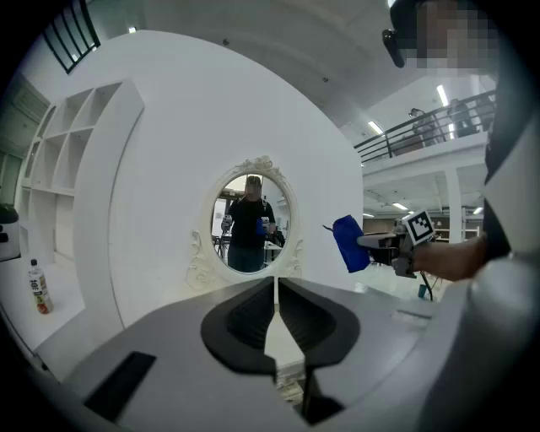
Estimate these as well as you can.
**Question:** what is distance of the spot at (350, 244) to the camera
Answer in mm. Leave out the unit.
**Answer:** 308

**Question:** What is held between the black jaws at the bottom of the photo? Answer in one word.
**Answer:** Nothing

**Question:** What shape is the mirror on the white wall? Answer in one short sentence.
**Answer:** The mirror is oval.

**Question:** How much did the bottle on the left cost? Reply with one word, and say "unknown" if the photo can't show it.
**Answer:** Unknown

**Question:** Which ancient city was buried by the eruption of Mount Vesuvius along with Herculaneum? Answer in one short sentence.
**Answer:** Pompeii was buried by the eruption along with Herculaneum.

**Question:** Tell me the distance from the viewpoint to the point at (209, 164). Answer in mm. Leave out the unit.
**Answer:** 621

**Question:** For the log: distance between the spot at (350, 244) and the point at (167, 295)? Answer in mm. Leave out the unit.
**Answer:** 902

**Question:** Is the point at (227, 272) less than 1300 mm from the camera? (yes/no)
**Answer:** yes

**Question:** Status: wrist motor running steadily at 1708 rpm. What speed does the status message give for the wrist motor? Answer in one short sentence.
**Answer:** The wrist motor is running at 1708 rpm.

